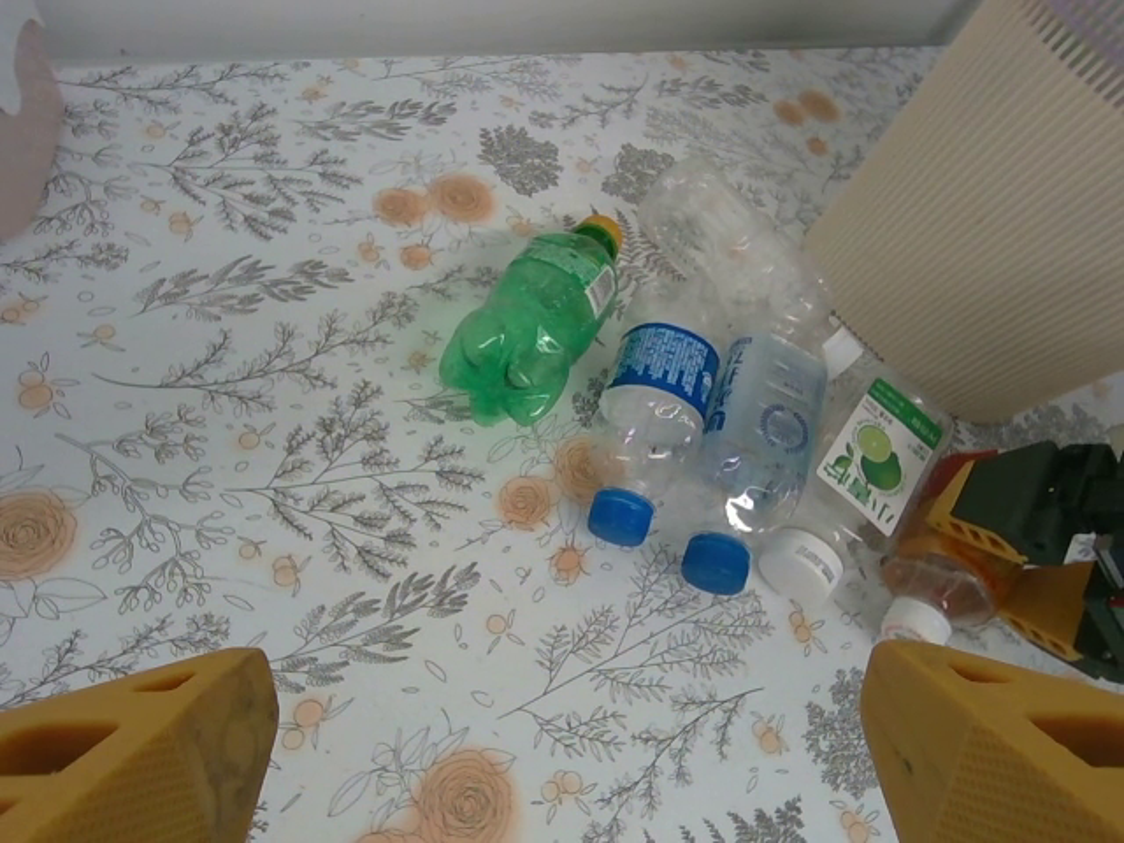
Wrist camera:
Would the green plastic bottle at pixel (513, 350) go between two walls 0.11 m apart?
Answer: yes
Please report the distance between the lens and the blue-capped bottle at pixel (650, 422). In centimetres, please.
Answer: About 35.1 cm from the camera.
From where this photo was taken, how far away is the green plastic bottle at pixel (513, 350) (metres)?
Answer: It's 0.324 m away.
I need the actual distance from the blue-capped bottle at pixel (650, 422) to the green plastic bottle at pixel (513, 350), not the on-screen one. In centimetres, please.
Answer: Around 8.0 cm, point to point.
